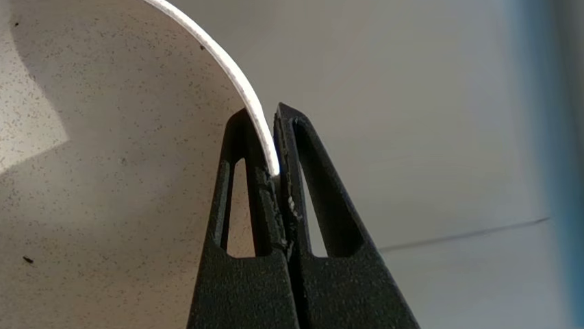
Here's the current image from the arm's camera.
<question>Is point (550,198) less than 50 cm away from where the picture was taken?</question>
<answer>Yep.</answer>
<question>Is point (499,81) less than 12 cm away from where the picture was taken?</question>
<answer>Nope.</answer>
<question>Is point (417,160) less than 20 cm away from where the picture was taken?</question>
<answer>Nope.</answer>
